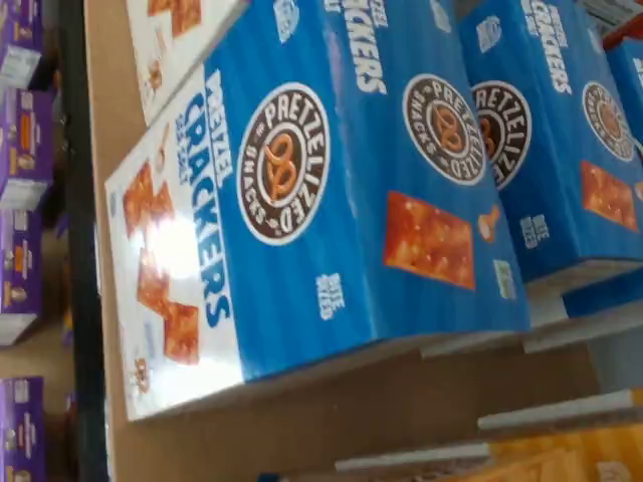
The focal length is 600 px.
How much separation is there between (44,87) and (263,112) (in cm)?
93.1

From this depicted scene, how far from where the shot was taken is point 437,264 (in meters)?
0.18

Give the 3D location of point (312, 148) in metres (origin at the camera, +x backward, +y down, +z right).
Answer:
(-0.199, -0.034, -0.006)

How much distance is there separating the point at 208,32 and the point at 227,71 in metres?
0.09

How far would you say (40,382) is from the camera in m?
0.72

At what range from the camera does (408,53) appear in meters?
0.21

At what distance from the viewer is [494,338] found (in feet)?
1.45

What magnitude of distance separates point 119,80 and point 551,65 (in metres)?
0.27

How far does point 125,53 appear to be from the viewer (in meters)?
0.40

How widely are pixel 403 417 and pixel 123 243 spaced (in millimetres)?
232

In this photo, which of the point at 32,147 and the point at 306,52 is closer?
the point at 306,52

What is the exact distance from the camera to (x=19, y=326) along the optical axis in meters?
0.79

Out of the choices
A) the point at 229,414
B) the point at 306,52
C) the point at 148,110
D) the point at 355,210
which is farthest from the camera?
the point at 148,110

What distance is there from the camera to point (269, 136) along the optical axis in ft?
0.72

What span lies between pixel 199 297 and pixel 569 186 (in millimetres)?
162

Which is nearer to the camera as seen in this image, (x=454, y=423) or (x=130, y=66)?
(x=130, y=66)

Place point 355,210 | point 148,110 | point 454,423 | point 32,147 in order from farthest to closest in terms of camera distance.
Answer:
point 32,147, point 454,423, point 148,110, point 355,210

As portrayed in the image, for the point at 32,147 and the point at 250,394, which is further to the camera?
the point at 32,147

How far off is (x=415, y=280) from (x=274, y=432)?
0.754 ft

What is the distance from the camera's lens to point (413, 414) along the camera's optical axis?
1.456 ft

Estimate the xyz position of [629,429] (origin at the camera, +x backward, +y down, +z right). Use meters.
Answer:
(-0.240, 0.070, 0.118)

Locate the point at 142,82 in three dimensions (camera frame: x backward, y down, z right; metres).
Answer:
(-0.393, -0.109, -0.121)

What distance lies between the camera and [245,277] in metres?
0.23
